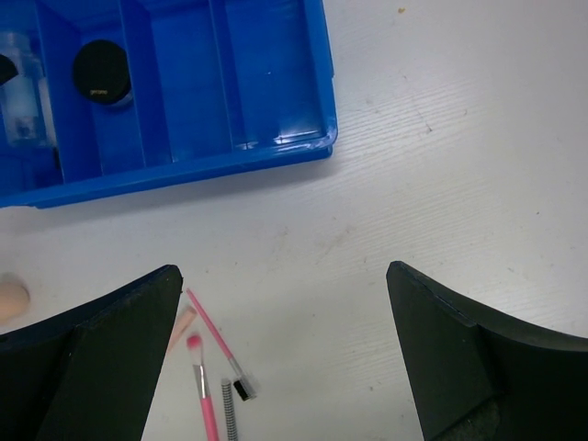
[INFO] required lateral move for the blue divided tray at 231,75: Left
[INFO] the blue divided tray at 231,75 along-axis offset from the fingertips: 26.2 centimetres
